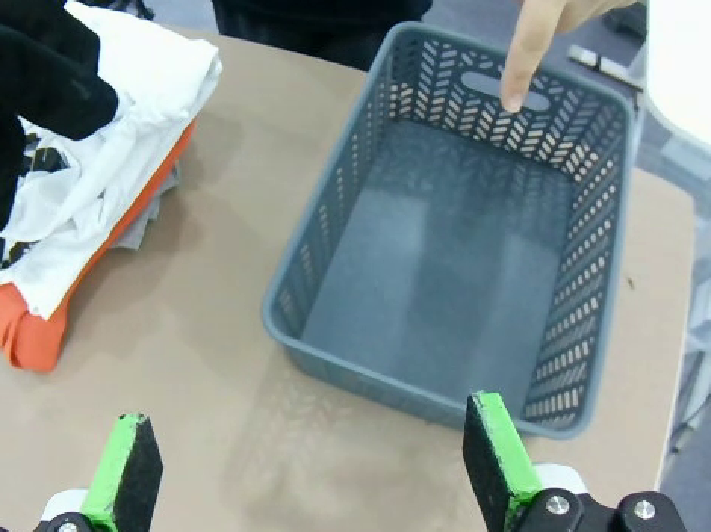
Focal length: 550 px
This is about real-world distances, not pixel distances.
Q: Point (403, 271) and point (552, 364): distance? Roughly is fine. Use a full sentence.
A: Going straight from point (403, 271) to point (552, 364) covers 0.16 m.
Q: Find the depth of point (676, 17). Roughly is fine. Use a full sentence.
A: Seen from the camera, point (676, 17) lies at a depth of 0.69 m.
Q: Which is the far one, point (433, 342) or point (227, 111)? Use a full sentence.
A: Of the pair point (433, 342) and point (227, 111), the one farther out is point (227, 111).
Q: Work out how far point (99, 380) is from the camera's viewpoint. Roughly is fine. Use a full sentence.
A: Measured from the camera, point (99, 380) is 0.44 m away.
